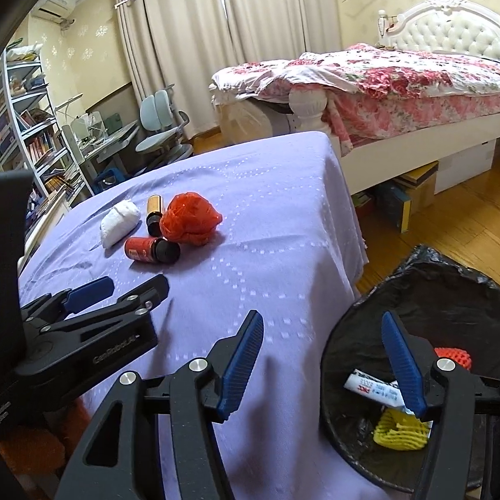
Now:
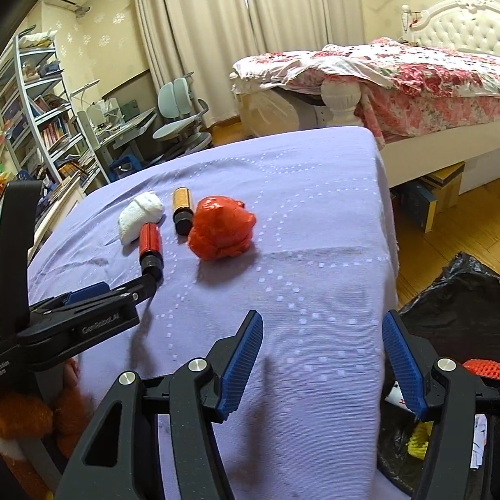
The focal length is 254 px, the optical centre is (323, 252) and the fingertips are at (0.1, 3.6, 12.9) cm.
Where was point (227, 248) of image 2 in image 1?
[189, 241]
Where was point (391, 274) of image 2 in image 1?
[333, 261]
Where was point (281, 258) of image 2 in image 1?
[231, 249]
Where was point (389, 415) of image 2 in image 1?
[351, 402]
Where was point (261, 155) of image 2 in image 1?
[225, 162]
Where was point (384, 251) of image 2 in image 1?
[321, 239]
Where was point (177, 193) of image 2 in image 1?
[151, 200]
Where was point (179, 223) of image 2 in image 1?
[151, 225]
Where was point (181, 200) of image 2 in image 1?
[153, 206]
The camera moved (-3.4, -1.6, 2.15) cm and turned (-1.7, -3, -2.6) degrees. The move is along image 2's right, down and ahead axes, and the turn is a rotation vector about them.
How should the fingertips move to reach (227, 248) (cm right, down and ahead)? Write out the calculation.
In image 1: (189, 241)
Lens distortion: too large to triangulate
Depth ≈ 17.1 cm
Right of the camera ≈ -6.8 cm
Down from the camera ≈ -0.3 cm
From the fingertips = (right, down, depth) − fingertips = (-6.8, -0.3, 17.1) − (0.1, 3.6, 12.9) = (-6.9, -3.9, 4.2) cm
Would the fingertips close on that exact spot? no
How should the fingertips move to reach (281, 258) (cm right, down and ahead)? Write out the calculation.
In image 1: (231, 249)
Lens distortion: too large to triangulate
Depth ≈ 17.6 cm
Right of the camera = (x − centre x) × depth ÷ focal length = (281 − 323) × 17.6 ÷ 254 = -2.9 cm
Down from the camera = (y − centre y) × depth ÷ focal length = (258 − 252) × 17.6 ÷ 254 = 0.4 cm
From the fingertips = (right, down, depth) − fingertips = (-2.9, 0.4, 17.6) − (0.1, 3.6, 12.9) = (-3.0, -3.2, 4.7) cm
Would the fingertips close on that exact spot? no
